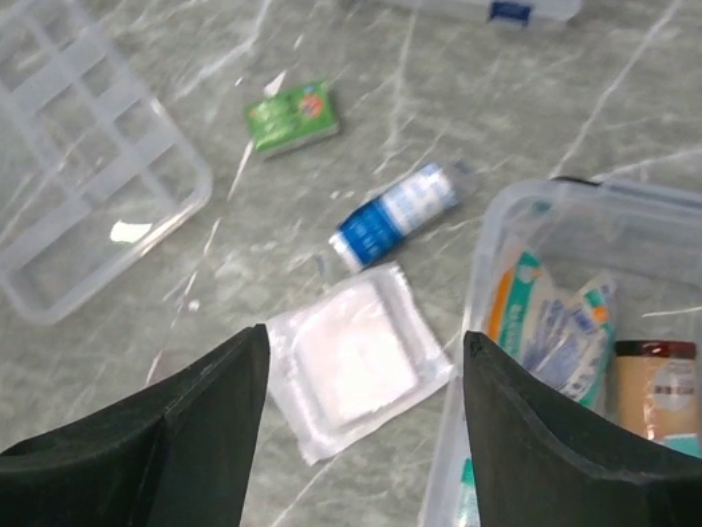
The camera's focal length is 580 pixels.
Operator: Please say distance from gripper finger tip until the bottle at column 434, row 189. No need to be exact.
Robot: 228mm
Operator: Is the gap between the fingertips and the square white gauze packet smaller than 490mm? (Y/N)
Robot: Y
